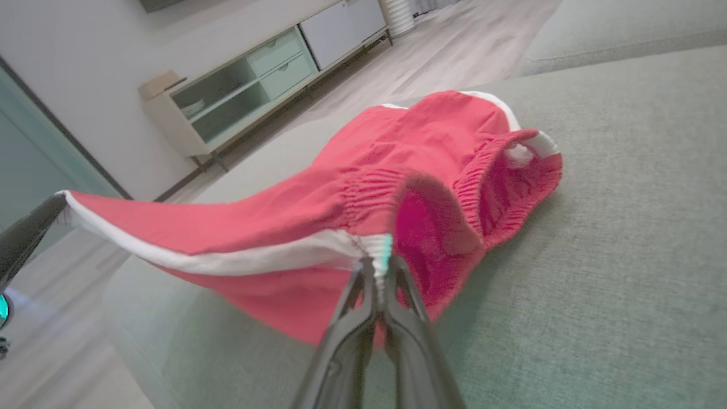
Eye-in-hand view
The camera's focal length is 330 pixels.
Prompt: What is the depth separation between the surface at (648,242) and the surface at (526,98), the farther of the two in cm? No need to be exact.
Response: 17

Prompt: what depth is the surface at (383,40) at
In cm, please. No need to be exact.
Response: 323

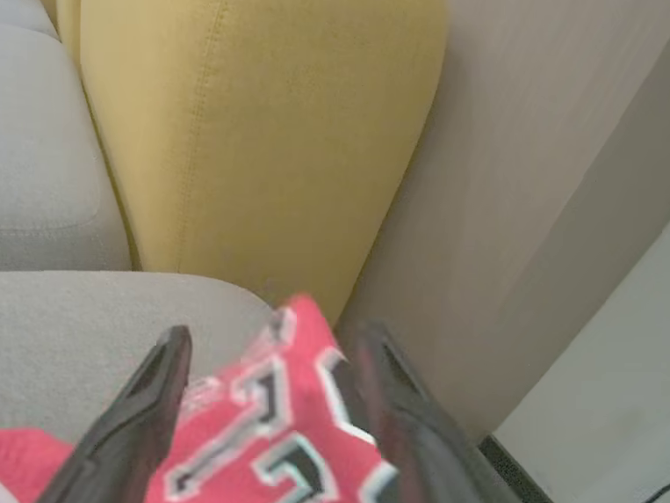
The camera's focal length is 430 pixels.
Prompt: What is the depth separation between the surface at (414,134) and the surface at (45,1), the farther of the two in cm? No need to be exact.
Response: 146

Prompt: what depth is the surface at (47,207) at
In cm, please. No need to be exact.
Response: 45

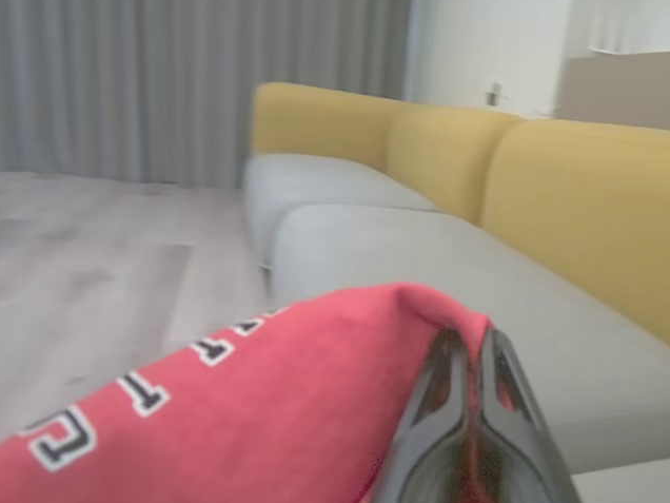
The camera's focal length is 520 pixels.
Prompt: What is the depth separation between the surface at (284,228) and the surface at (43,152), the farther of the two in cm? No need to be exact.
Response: 196

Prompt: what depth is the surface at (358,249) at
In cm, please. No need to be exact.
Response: 104

